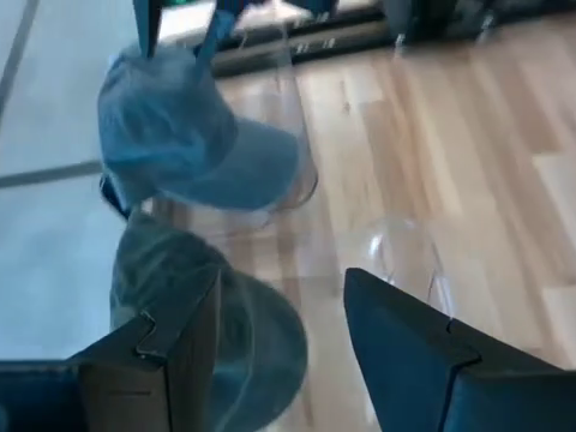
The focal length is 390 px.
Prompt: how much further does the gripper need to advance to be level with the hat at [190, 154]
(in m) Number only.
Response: 0.270

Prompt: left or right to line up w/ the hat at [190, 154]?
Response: left

